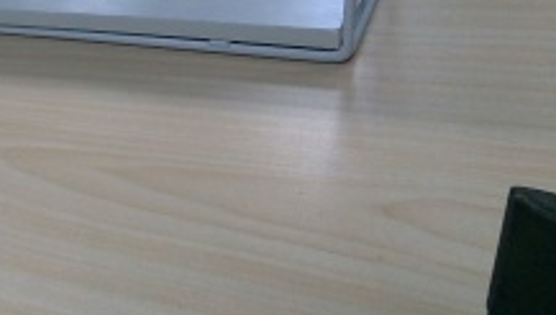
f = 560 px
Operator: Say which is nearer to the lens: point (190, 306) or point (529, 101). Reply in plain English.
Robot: Looking at point (190, 306) and point (529, 101), the camera sits closer to point (190, 306).
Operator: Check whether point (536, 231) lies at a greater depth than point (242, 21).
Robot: no
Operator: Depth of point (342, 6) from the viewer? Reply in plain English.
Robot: Point (342, 6) has a depth from the camera of 271 millimetres.
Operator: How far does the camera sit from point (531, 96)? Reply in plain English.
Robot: Point (531, 96) lies at roughly 229 millimetres from the camera.
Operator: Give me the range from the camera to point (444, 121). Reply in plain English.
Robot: The image puts point (444, 121) at a depth of 218 millimetres.
